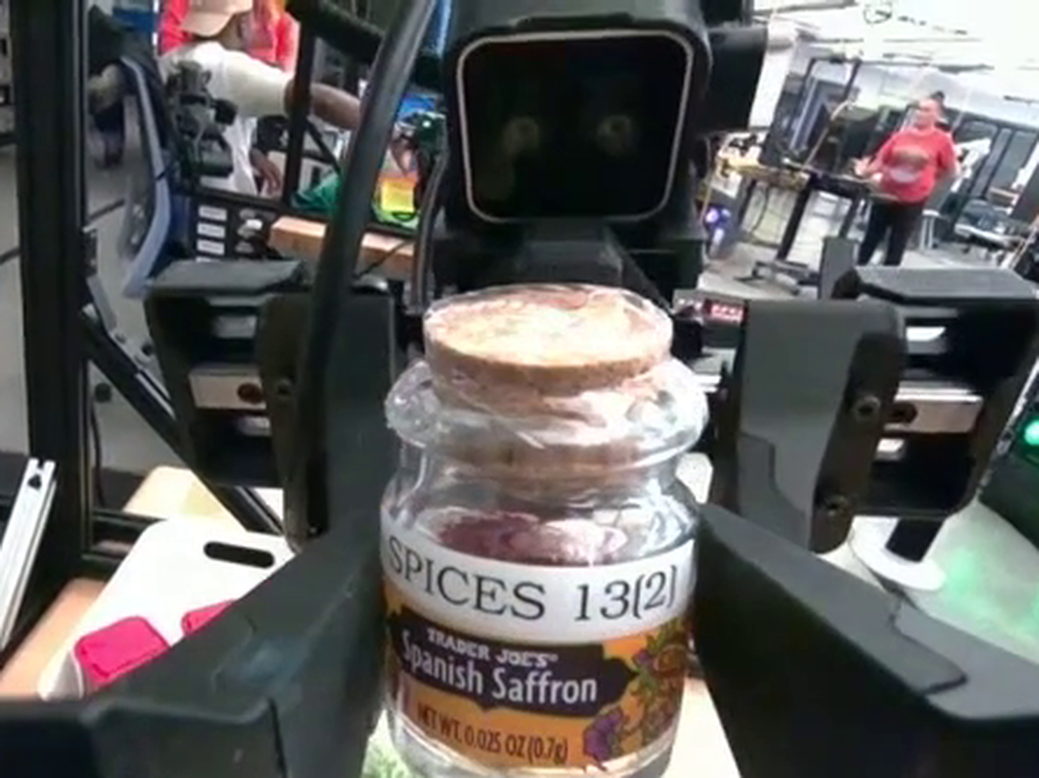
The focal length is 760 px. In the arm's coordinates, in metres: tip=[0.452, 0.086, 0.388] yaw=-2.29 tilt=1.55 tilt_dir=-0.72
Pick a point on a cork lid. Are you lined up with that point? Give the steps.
Cork lid: at (554, 339)
Going straight down, the gripper lands at: (521, 549)
Gap right in the image ≈ -0.005 m, ignoring height (the point only appears right of the landing spot because of the viewpoint)
Gap up in the image ≈ -0.011 m, ignoring height (the point only appears above the landing spot because of the viewpoint)
Image right, in the arm's axes = (cos(yaw), sin(yaw)) = (cos(-2.29), sin(-2.29)) = (-0.659, -0.752)
Image up, in the arm's axes = (-sin(yaw), cos(yaw)) = (0.752, -0.659)
Move = gap right * image right + gap up * image up = -0.005 * (-0.659, -0.752) + (-0.011) * (0.752, -0.659) = (-0.005, 0.011) m
Goal = tip + move = (0.452, 0.086) + (-0.005, 0.011) = (0.447, 0.097) m
Distance to move = sqrt((-0.005)^2 + 0.011^2) = 0.012 m
Lined up (within 0.02 m)? 0.012 < 0.02, so yes
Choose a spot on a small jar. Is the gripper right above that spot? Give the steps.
Small jar: at (549, 407)
Going straight down, the gripper lands at: (521, 549)
Gap right in the image ≈ -0.005 m, ignoring height (the point only appears right of the landing spot because of the viewpoint)
Gap up in the image ≈ -0.017 m, ignoring height (the point only appears above the landing spot because of the viewpoint)
Image right, in the arm's axes = (cos(yaw), sin(yaw)) = (cos(-2.29), sin(-2.29)) = (-0.659, -0.752)
Image up, in the arm's axes = (-sin(yaw), cos(yaw)) = (0.752, -0.659)
Move = gap right * image right + gap up * image up = -0.005 * (-0.659, -0.752) + (-0.017) * (0.752, -0.659) = (-0.009, 0.015) m
Goal = tip + move = (0.452, 0.086) + (-0.009, 0.015) = (0.443, 0.101) m
Distance to move = sqrt((-0.009)^2 + 0.015^2) = 0.017 m
Lined up (within 0.02 m)? 0.017 < 0.02, so yes
